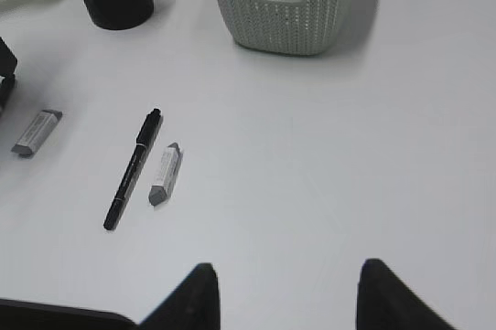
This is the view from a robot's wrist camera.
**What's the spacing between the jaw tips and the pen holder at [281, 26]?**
40.9 cm

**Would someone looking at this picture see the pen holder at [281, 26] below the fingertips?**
no

